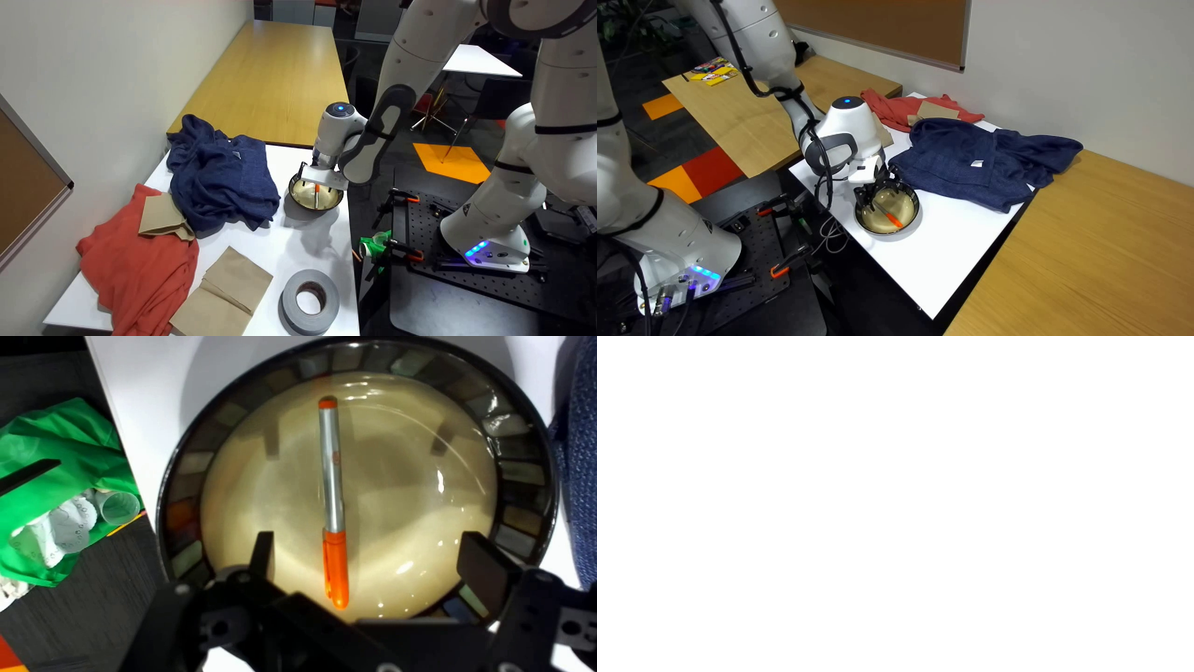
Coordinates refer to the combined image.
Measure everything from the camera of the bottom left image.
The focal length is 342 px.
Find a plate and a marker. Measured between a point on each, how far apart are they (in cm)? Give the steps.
Plate: at (518, 471), depth ≈ 19.0 cm
Marker: at (331, 475), depth ≈ 19.7 cm
Difference across the image ≈ 10.2 cm
Depth difference = 19.7 - 19.0 = 0.7 cm
Total distance = √(difference across the image² + depth difference²) = √(10.2² + 0.7²) = 10.2 cm
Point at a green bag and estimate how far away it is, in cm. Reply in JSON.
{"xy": [61, 444], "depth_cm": 72.0}
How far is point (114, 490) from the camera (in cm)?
78.5
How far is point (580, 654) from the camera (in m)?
0.114
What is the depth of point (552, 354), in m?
0.201
